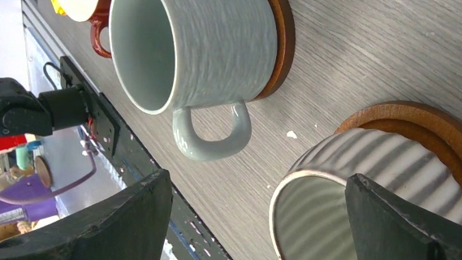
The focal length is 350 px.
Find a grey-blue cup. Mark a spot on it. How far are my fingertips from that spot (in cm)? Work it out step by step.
Where the fingertips would meet: at (258, 178), depth ≈ 14.9 cm
Grey-blue cup: at (192, 18), depth ≈ 20.8 cm
Forward = object depth - fingertip depth = 20.8 - 14.9 = 5.9 cm
Right of the fingertips ≈ -4.1 cm
Down from the fingertips ≈ -8.8 cm
Total distance = sqrt(forward^2 + right^2 + down^2) = sqrt(5.9^2 + (-4.1)^2 + (-8.8)^2) = 11.4 cm
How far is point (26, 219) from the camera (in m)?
0.930
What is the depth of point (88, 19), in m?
0.300
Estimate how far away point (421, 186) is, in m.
0.162
